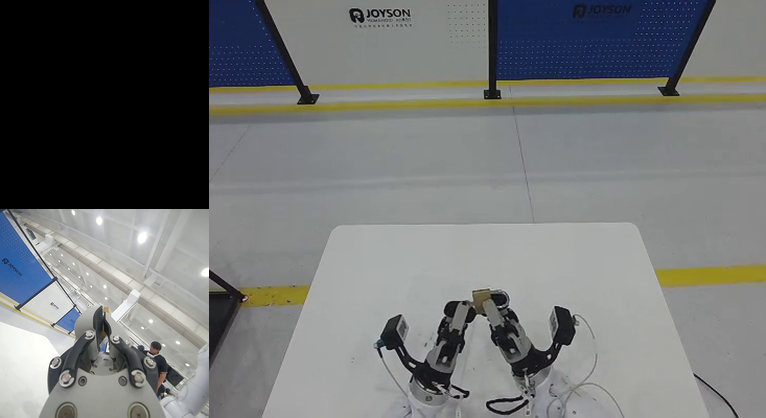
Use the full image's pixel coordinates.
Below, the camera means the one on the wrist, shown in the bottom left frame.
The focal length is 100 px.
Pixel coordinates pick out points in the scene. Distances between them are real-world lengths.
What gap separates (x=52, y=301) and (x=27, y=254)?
4.316 feet

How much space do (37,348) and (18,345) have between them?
114mm

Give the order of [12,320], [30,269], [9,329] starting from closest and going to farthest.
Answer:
[9,329] → [12,320] → [30,269]

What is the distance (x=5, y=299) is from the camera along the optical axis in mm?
1777

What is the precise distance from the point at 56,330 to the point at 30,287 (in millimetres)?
1787

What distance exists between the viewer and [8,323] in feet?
4.638

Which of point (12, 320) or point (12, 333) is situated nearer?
point (12, 333)

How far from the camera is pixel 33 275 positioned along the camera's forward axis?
1.908m

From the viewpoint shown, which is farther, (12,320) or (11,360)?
(12,320)

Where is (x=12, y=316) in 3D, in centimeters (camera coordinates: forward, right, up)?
(165.7, -167.8, -4.8)

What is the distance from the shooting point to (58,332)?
10.822 ft

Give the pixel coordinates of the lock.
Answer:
[105,309]

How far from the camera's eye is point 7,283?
1.648 meters

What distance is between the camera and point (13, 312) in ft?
5.800

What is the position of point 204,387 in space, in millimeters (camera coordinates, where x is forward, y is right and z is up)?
(256, 319, -234)

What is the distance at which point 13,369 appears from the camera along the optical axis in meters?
0.274

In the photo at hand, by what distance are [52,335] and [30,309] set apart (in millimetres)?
883

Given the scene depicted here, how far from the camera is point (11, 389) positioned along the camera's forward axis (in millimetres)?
220
